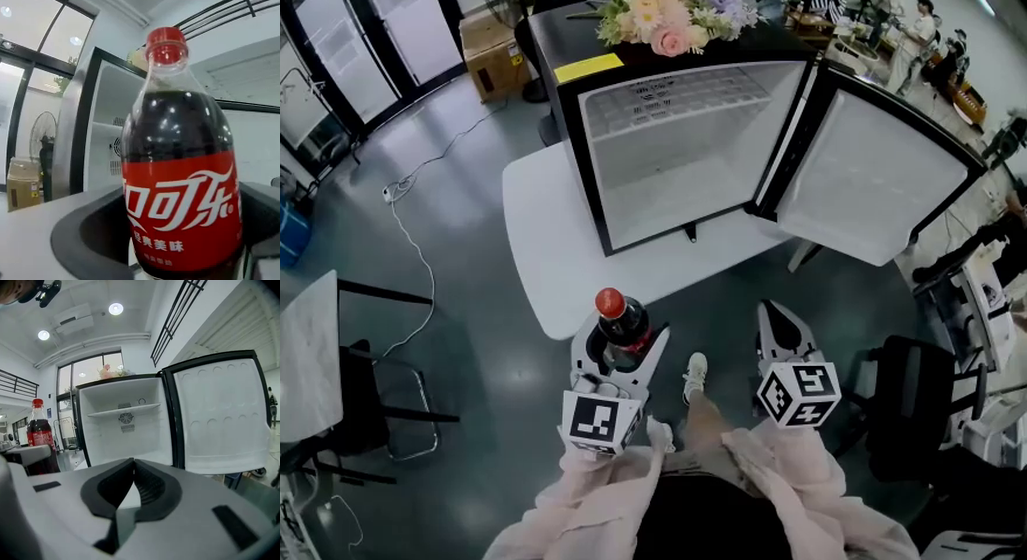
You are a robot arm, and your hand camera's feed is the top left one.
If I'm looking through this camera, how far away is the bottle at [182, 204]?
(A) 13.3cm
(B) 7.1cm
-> (B) 7.1cm
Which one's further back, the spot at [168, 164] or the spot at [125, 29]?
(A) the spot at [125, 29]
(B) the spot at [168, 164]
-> (A) the spot at [125, 29]
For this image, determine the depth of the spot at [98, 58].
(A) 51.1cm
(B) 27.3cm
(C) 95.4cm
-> (B) 27.3cm
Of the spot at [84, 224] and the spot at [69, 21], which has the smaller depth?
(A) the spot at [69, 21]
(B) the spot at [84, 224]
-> (B) the spot at [84, 224]
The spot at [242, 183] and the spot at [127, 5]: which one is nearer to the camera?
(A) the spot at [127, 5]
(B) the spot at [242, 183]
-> (B) the spot at [242, 183]
